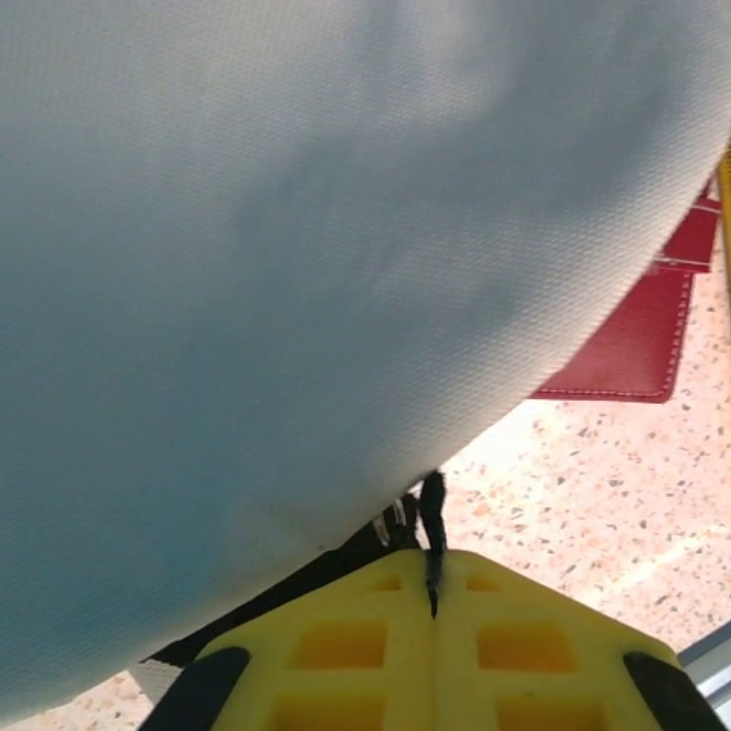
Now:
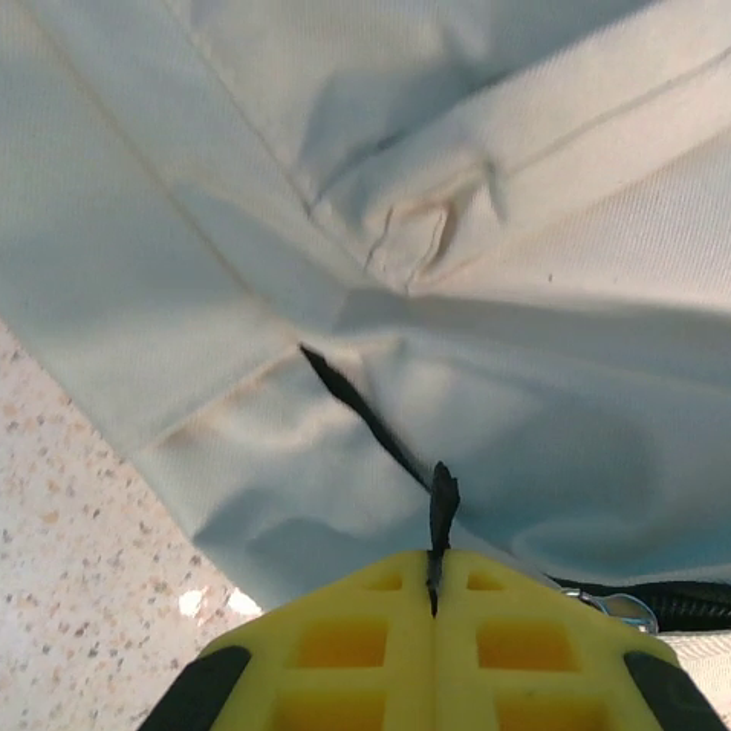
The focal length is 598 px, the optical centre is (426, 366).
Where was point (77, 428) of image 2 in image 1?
out of view
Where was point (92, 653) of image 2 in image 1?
out of view
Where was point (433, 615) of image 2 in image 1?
on the gripper
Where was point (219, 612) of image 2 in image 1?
out of view
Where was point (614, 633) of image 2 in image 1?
on the gripper
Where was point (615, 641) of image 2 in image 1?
on the gripper
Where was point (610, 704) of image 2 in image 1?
on the gripper
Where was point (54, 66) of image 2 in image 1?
out of view
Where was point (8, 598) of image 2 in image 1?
out of view
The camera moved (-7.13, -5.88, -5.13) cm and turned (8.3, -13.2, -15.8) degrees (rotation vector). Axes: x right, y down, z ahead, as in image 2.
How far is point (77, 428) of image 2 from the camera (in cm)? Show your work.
Match in image 1: out of view, so can't triangulate
Depth ≈ 18.0 cm
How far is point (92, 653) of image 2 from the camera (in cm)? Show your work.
Match in image 1: out of view, so can't triangulate
Depth ≈ 19.1 cm
